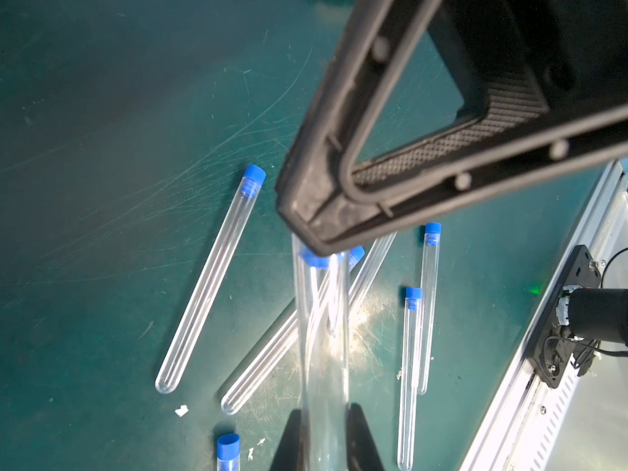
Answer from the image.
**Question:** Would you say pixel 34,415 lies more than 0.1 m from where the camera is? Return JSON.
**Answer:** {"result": true}

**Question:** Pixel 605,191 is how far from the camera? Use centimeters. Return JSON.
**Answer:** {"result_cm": 44.9}

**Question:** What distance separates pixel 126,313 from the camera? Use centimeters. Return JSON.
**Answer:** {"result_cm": 18.5}

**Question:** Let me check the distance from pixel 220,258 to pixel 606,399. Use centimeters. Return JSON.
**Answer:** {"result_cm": 59.0}

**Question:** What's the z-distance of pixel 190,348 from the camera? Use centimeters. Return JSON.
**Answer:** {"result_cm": 19.8}

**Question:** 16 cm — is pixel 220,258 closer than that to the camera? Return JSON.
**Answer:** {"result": false}

